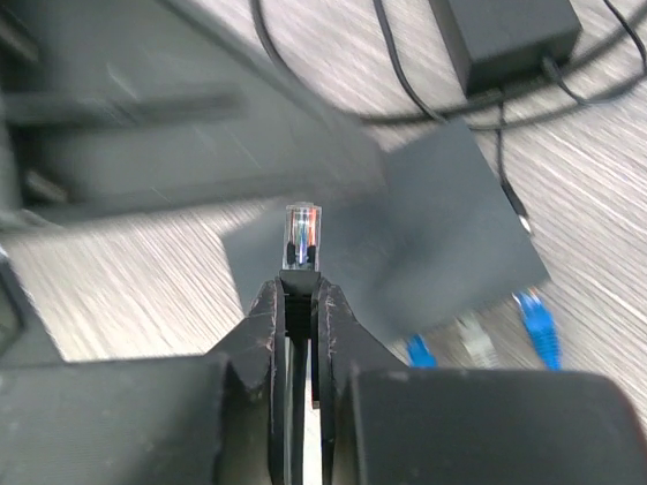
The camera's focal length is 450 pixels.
- pixel (44, 294) range from camera: 0.35 m
- pixel (398, 318) depth estimate: 0.23 m
- Euclidean pixel (513, 184)–pixel (362, 92): 0.11 m
- camera-to-pixel (524, 152) distance: 0.26 m
- more remote of pixel (127, 196) and pixel (51, 353): pixel (51, 353)
